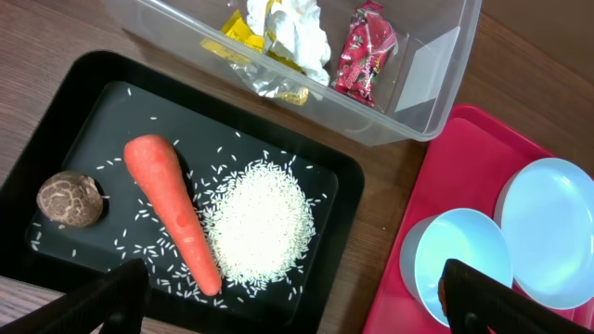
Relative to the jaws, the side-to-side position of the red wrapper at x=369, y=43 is 7.7 cm right.
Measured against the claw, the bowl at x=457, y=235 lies right.
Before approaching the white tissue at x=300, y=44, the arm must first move 0.3 cm right and 5.2 cm up.
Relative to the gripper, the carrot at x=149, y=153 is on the left.
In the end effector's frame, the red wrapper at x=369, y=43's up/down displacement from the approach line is 5.1 cm up.
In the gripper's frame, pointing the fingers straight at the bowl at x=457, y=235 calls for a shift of 18.5 cm right and 14.9 cm down.
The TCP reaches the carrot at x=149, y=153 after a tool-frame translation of 12.0 cm left, 2.5 cm down and 15.4 cm forward.
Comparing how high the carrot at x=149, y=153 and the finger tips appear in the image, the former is higher.
